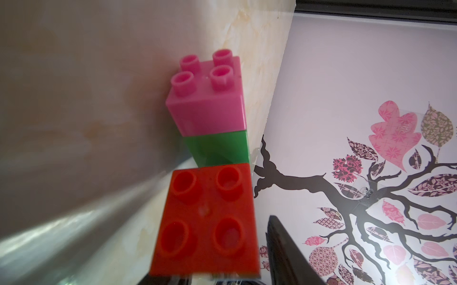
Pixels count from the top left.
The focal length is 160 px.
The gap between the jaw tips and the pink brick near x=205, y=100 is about 2.8 in.
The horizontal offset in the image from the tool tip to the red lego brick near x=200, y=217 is 0.5 in left.
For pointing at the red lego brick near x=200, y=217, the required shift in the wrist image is up.
